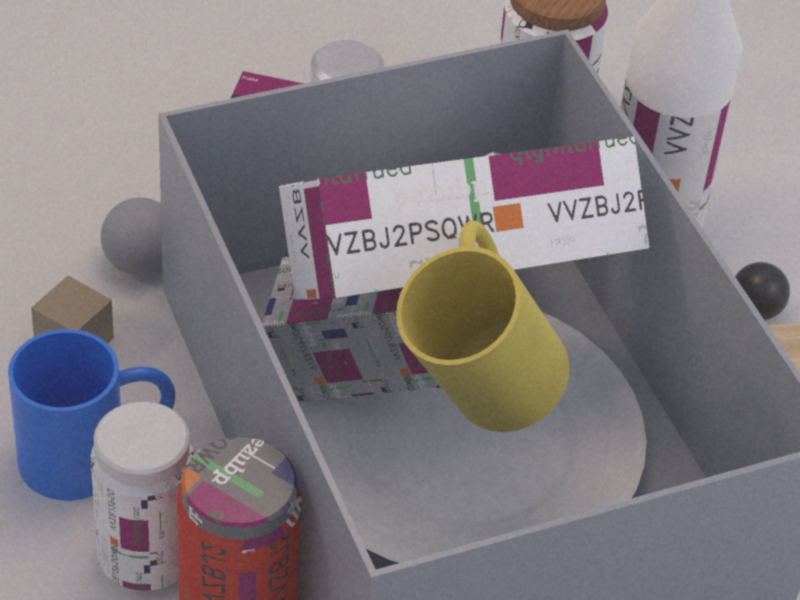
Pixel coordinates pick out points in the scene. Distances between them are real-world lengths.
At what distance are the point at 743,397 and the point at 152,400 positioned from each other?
40.4 centimetres

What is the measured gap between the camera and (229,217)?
1509 millimetres

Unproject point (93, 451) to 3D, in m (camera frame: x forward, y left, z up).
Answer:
(1.304, 0.187, -0.092)

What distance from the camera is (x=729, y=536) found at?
1281 mm

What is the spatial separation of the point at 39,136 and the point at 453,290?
47.7 centimetres

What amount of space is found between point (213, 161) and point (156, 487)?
0.274 metres

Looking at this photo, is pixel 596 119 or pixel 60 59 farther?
pixel 60 59

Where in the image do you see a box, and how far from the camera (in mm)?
(438, 200), 1332 mm

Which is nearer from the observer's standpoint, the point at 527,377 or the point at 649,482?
the point at 527,377

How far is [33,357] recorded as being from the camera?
1390mm

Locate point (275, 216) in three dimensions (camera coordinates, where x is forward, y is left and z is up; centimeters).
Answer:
(152.5, 8.9, 6.0)

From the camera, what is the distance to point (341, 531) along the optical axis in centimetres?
120.8

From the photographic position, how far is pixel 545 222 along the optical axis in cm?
136.3

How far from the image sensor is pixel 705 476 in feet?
4.752

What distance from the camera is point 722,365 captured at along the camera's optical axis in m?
1.384

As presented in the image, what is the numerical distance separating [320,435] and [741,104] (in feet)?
1.646

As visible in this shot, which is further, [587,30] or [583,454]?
[587,30]

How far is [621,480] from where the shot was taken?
4.675ft
